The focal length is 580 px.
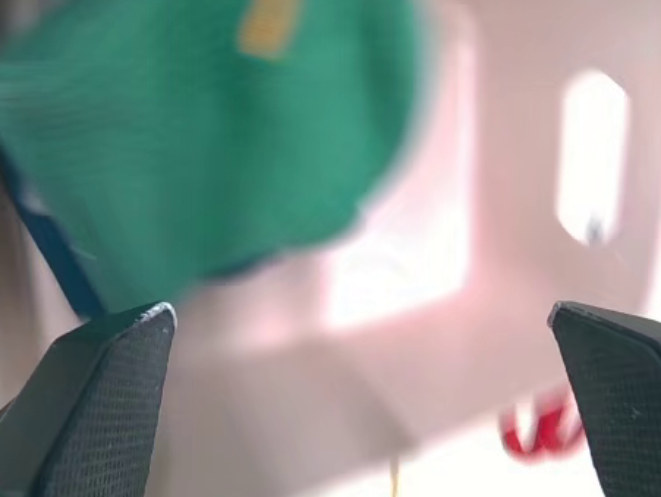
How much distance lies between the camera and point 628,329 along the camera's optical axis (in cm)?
8.1

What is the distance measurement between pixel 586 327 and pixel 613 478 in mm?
23

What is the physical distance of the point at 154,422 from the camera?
95mm

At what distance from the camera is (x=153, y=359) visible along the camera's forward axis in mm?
92

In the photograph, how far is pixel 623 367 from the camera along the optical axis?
8.1cm

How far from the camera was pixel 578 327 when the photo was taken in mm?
95

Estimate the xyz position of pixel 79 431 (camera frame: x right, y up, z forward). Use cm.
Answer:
(-2.8, -2.0, 6.3)

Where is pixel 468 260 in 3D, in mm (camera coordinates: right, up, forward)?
(77, -7, 324)

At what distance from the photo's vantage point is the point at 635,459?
0.258 feet

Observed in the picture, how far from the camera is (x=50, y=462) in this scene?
58 millimetres

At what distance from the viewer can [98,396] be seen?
2.67 inches

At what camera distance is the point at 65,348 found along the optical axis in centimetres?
7.4

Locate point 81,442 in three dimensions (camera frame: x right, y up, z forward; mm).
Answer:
(-28, -22, 63)
